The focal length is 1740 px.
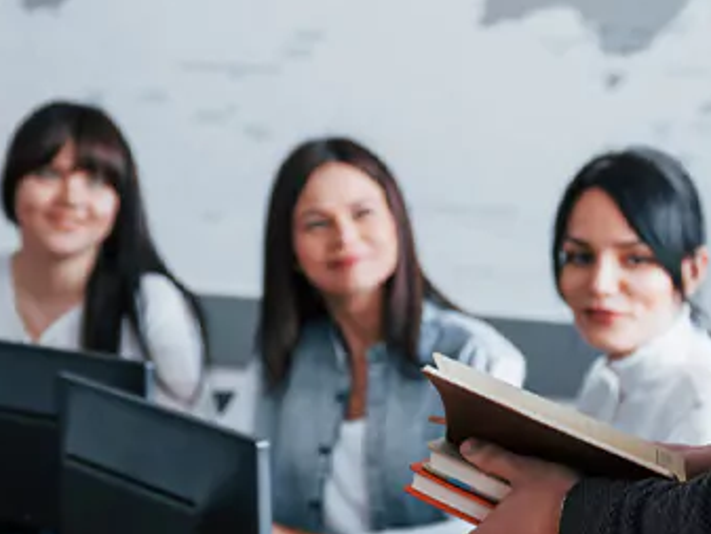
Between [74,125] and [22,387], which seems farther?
[74,125]

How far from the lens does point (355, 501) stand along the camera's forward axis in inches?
115

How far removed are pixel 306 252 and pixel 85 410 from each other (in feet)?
2.61

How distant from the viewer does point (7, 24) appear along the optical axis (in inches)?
165

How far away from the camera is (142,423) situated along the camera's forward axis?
81.2 inches

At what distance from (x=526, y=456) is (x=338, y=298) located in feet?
5.64

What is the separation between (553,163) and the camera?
3.71m

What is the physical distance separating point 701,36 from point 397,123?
703mm

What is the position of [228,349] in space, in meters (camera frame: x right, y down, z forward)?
(-0.29, 0.19, 4.05)

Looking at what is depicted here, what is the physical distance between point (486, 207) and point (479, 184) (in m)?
0.05

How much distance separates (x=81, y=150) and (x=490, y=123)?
0.98m

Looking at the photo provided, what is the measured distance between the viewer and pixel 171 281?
3.26m

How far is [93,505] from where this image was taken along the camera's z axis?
2176 millimetres

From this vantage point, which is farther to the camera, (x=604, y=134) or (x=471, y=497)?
(x=604, y=134)

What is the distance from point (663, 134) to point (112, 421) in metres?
1.83

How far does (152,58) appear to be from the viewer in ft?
13.3

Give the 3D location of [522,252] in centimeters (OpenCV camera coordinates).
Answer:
(36, -3, 379)

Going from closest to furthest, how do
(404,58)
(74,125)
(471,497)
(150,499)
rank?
(471,497), (150,499), (74,125), (404,58)

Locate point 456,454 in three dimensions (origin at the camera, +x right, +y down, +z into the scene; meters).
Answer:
(0.07, 0.14, 1.26)

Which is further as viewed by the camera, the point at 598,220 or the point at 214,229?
the point at 214,229

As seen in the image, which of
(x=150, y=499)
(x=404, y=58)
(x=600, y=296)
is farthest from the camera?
(x=404, y=58)

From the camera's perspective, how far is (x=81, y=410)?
2.18 metres

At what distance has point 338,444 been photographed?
2.91m
